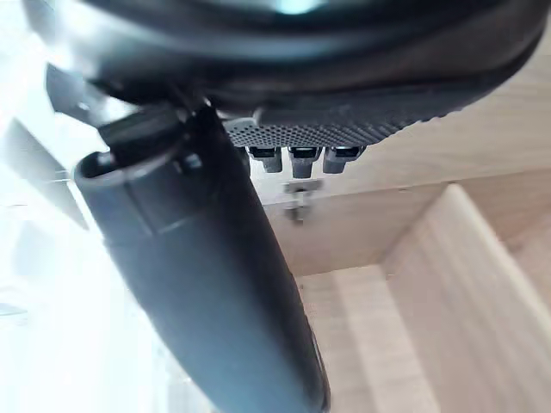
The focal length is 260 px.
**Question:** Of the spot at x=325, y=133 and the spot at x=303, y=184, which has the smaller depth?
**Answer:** The spot at x=325, y=133.

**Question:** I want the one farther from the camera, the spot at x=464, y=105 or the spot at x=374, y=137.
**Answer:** The spot at x=374, y=137.

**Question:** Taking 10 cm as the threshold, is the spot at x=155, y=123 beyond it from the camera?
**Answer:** No.

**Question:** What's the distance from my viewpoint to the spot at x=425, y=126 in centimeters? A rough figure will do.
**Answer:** 35 cm.

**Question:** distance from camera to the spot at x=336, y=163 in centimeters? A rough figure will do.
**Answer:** 14 cm.

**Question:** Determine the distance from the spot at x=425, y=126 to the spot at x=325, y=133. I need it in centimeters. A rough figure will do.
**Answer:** 34 cm.

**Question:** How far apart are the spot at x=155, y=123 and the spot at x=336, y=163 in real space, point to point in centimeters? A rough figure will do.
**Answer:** 10 cm.

